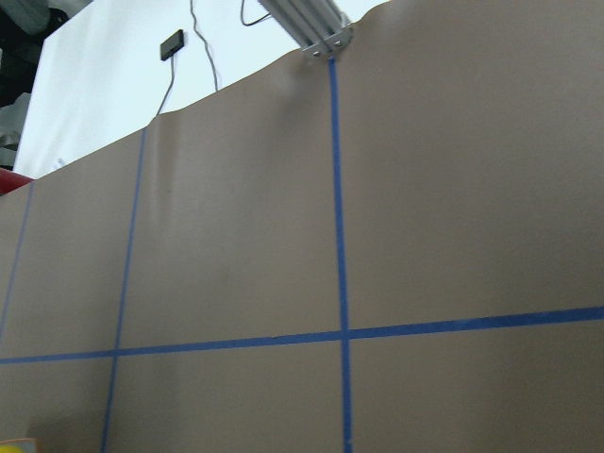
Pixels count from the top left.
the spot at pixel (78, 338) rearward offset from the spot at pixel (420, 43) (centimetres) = 22.8
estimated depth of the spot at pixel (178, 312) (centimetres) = 62.4
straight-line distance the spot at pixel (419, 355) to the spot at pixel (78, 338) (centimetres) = 59.2
